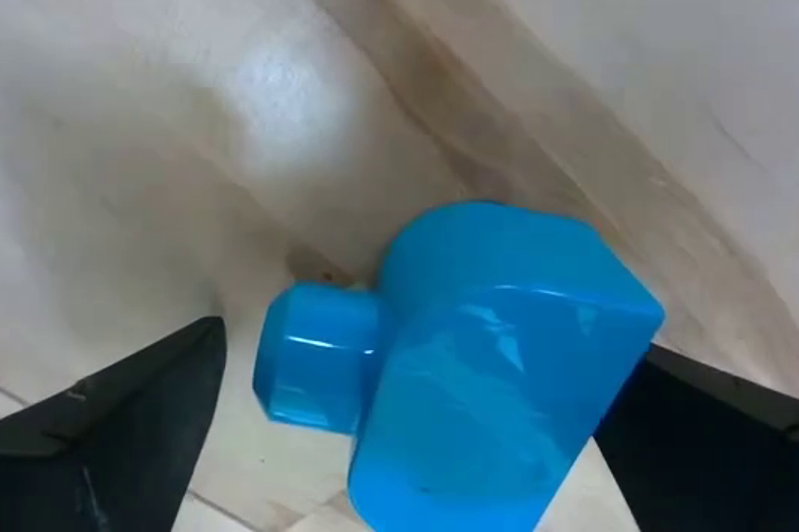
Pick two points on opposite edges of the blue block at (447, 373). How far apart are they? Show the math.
Actual span ≈ 5.8 cm
Endpoints: (352, 461), (598, 236)
Span in the image = √((598 - 352)² + (461 - 236)²) = 333 px
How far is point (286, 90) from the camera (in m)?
0.085
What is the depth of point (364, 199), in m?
0.093
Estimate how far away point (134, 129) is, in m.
0.089
